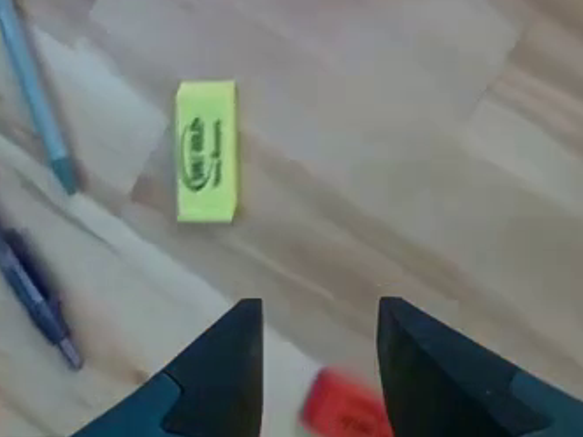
If you nudge a selection box from the red eraser at column 353, row 422 to the yellow eraser at column 206, row 151 on this image using arrow keys, do you press left or right? Answer: left
Which direction, left or right, would the red eraser at column 353, row 422 need to go to end up on the other side of the yellow eraser at column 206, row 151 as seen by the camera? Answer: left
